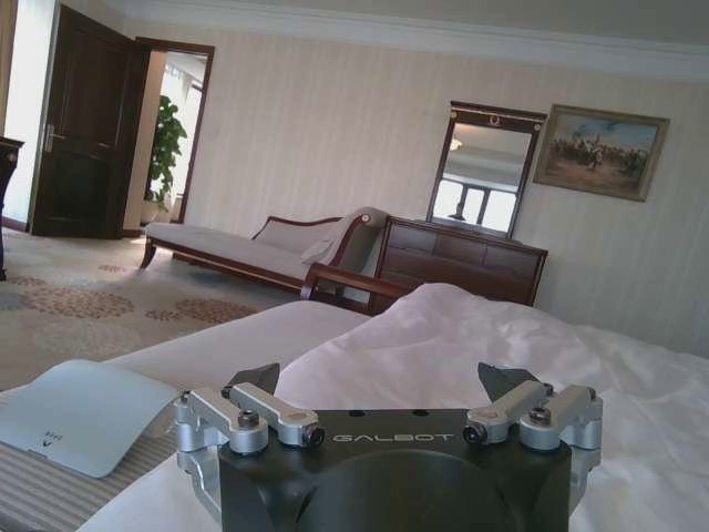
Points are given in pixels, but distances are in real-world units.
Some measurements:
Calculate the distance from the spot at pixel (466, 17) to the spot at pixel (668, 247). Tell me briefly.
roughly 2.25 m
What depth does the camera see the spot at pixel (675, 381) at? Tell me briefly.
Around 0.93 m.
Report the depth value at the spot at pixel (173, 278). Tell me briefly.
The depth is 3.32 m.
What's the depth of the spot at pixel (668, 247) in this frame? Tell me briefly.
Looks like 3.15 m.
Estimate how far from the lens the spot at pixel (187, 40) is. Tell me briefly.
It's 4.09 m away.
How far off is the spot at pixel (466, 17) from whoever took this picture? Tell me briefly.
Around 3.25 m.
